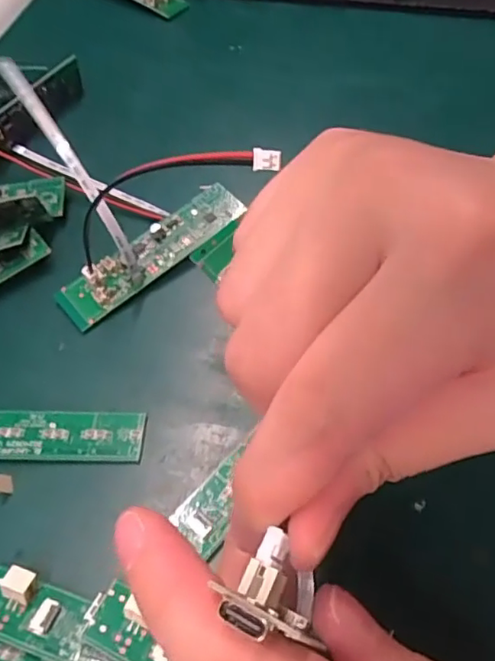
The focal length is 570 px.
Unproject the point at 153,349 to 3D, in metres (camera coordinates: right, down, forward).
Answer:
(-0.036, 0.007, 0.228)

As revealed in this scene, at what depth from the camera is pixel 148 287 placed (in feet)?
0.79

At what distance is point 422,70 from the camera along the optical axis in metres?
0.31

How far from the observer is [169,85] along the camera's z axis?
0.32 m

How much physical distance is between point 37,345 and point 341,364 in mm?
166

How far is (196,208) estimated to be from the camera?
0.832ft

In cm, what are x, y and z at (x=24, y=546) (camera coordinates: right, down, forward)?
(-7.1, 6.8, 19.5)

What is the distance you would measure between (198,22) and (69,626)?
0.34m

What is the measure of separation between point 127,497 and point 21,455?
4.0 centimetres

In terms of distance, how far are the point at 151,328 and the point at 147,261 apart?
0.03 meters

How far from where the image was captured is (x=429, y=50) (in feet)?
1.05

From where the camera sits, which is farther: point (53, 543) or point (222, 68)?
point (222, 68)

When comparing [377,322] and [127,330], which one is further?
[127,330]

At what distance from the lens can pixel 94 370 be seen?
0.23m

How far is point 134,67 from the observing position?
33.0cm

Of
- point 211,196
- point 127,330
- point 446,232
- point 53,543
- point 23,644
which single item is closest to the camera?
point 446,232

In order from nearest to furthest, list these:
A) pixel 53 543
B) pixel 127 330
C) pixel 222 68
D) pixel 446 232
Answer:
pixel 446 232 < pixel 53 543 < pixel 127 330 < pixel 222 68

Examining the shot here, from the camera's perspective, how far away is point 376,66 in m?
0.32

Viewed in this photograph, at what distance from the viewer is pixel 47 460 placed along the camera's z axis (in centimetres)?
20.6

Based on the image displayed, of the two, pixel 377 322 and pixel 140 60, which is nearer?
pixel 377 322

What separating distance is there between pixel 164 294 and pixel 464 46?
0.24 metres

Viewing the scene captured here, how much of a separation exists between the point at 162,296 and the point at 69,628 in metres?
0.12

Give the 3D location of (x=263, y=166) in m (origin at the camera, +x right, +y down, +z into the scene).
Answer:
(0.004, -0.042, 0.142)
